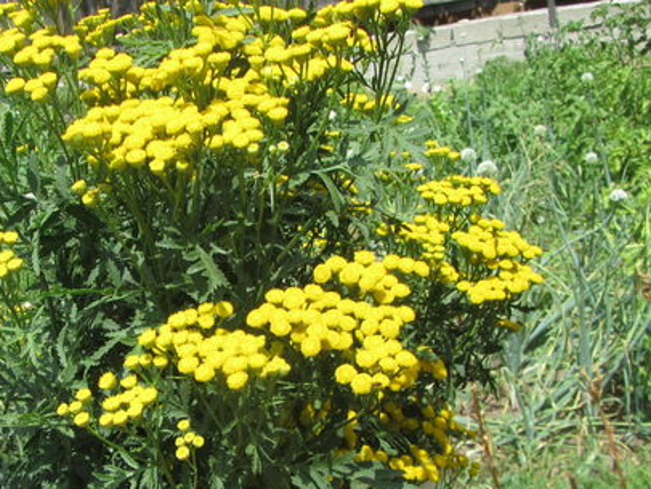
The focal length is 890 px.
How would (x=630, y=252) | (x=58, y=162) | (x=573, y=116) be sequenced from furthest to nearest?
(x=573, y=116) > (x=630, y=252) > (x=58, y=162)

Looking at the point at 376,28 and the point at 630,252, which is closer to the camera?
the point at 376,28

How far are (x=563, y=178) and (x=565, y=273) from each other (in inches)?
37.3

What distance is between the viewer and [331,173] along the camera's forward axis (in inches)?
69.0

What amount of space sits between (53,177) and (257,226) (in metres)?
0.39

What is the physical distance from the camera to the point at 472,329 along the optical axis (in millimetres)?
1927

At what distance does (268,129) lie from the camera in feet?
5.23

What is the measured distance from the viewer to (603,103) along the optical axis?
554 cm

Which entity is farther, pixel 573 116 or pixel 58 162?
pixel 573 116

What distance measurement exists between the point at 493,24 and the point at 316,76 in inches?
285

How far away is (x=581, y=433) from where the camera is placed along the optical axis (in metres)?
3.51

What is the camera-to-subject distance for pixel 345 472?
143 cm

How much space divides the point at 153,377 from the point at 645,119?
4.44m

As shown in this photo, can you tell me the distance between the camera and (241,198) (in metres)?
1.56

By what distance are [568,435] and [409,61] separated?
572 centimetres

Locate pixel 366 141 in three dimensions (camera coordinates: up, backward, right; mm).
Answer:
(195, -1780, 74)

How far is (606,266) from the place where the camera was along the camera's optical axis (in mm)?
3770

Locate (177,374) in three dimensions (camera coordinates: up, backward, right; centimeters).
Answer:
(-23, -157, -27)

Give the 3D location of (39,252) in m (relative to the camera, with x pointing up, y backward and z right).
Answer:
(-0.01, -1.61, -0.53)

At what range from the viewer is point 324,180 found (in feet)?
5.45

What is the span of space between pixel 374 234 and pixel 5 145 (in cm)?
78

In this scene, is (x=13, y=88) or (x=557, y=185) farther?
(x=557, y=185)

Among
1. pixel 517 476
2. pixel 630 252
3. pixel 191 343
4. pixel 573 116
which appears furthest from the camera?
pixel 573 116
